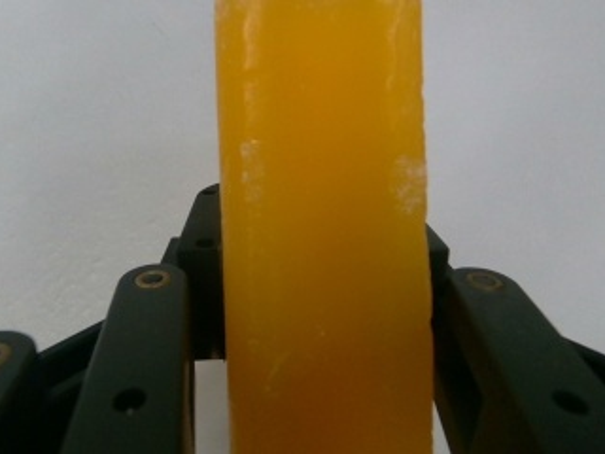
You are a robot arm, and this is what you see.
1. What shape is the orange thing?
A long rectangular bar
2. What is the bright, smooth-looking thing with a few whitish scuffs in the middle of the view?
It is an orange, slightly translucent-looking block, a bit like a bar of soap or wax.
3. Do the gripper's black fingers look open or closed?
Open, with the fingers apart
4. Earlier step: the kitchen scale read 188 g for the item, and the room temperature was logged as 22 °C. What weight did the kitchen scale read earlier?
The kitchen scale read 188 g.
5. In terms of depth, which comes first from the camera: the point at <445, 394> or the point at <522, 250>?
point at <445, 394>
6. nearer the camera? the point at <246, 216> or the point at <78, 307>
point at <246, 216>
